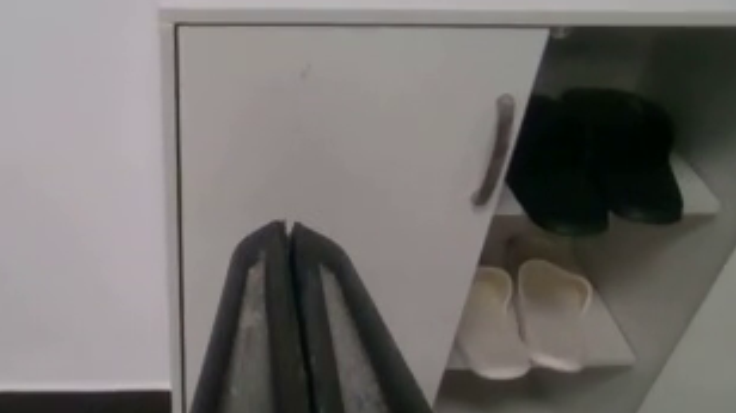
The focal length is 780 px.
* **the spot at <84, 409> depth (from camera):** 96.1 centimetres
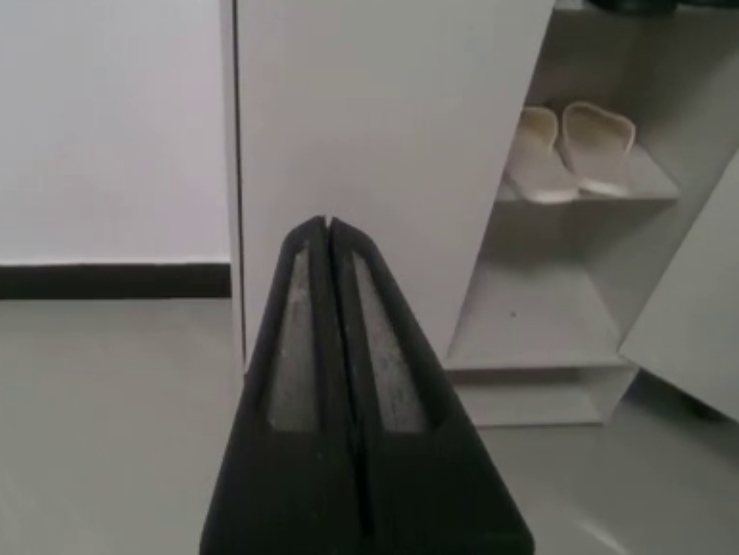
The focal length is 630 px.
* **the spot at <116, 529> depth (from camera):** 65.6 centimetres
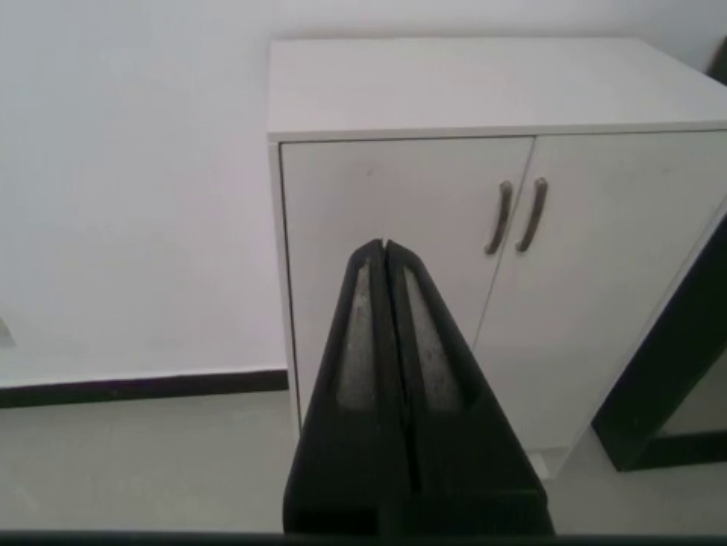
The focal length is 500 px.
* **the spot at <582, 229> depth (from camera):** 50.2 centimetres
